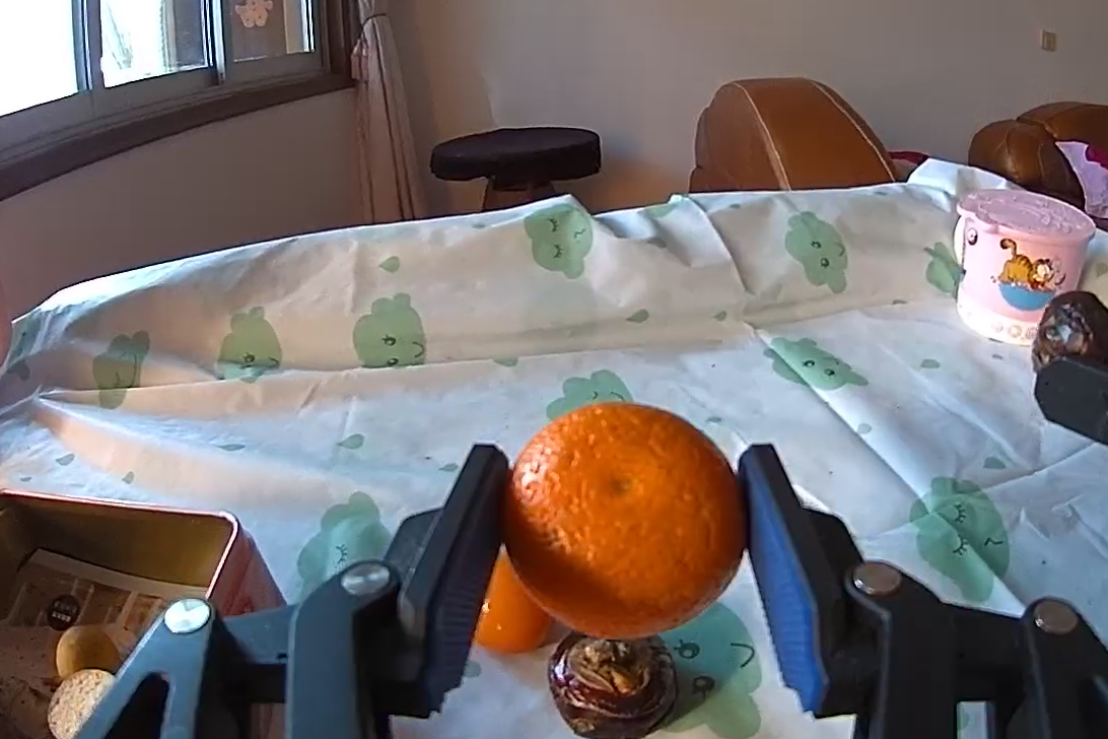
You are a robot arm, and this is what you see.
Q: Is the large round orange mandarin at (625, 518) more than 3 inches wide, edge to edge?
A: nope
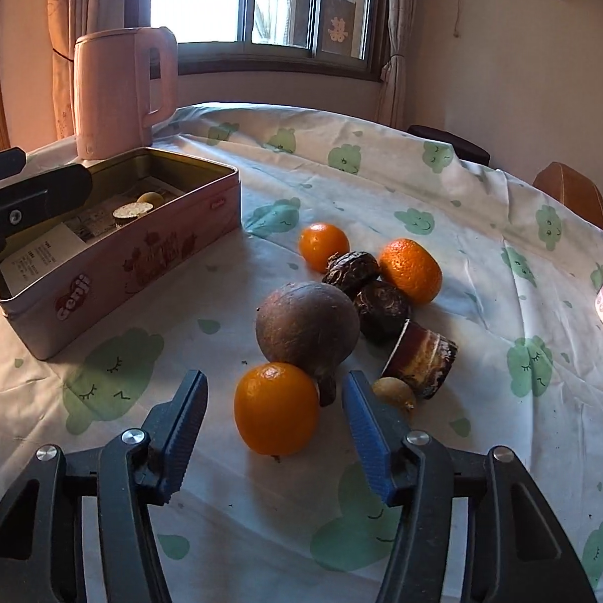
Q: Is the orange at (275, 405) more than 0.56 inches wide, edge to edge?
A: yep
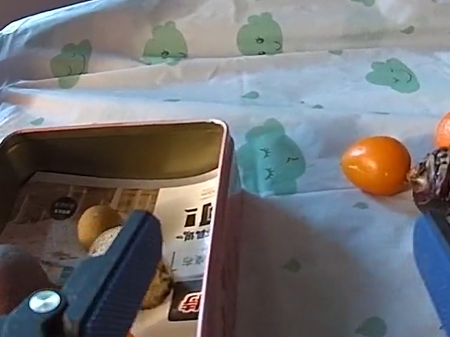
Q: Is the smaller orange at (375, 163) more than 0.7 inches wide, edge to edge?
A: yep
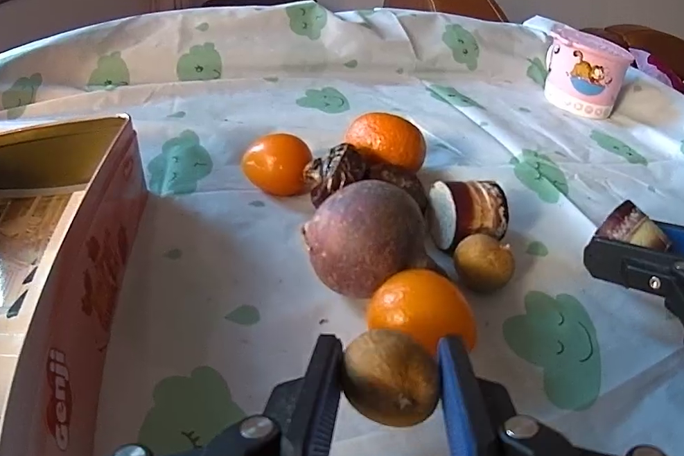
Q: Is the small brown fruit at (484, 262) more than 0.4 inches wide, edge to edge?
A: yep
